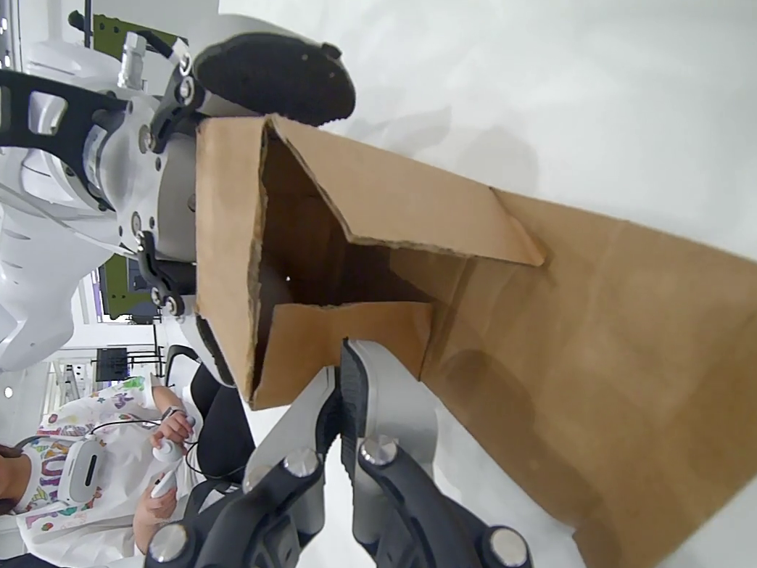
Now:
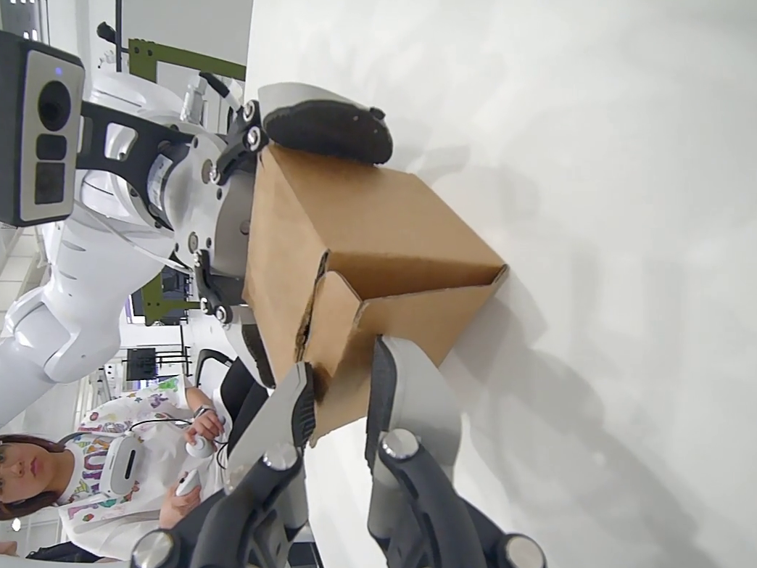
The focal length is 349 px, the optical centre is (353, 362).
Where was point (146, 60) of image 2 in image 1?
[111, 37]
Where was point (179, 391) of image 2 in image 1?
[145, 390]
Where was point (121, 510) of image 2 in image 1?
[82, 518]
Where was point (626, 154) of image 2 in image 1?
[637, 65]
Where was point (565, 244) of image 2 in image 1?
[567, 178]
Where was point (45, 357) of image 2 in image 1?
out of view
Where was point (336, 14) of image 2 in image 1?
out of view
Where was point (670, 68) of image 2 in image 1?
out of view
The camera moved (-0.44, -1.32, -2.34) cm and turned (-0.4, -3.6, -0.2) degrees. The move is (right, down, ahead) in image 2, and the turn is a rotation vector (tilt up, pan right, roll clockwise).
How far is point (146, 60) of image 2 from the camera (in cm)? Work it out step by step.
Same point in image 1: (111, 37)
Lens distortion: too large to triangulate
Depth by eye ≈ 66.8 cm
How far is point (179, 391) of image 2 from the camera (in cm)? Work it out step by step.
Same point in image 1: (145, 390)
Lens distortion: small
Corrected for the turn = (145, 390) rotated by (0.4, 3.6, 0.2) degrees = (174, 386)
Parallax in x = 174 - 179 = -5 px, too small to triangulate
Depth by eye ≈ 108.0 cm
